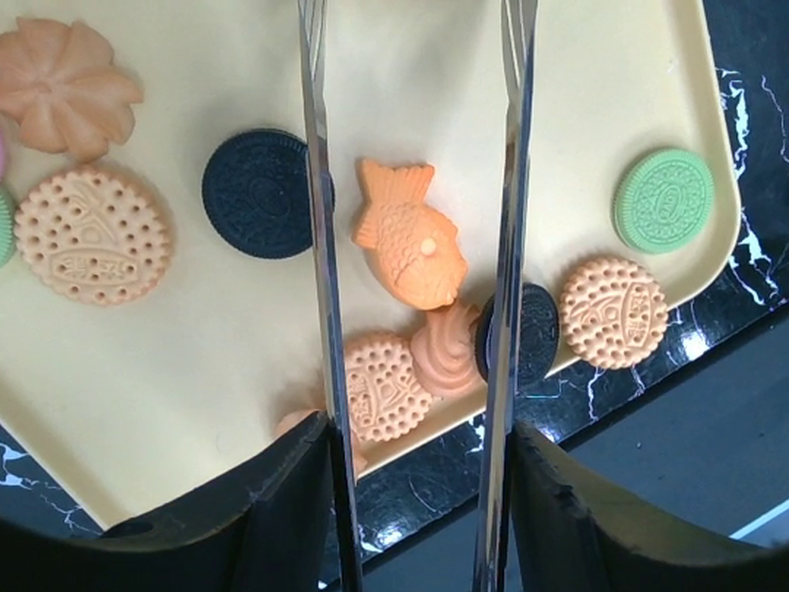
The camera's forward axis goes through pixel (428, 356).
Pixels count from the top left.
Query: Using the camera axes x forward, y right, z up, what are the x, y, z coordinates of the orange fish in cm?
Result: 21.8, -0.6, 4.4
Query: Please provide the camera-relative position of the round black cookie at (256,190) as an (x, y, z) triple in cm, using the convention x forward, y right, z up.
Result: 20.1, -6.1, 5.9
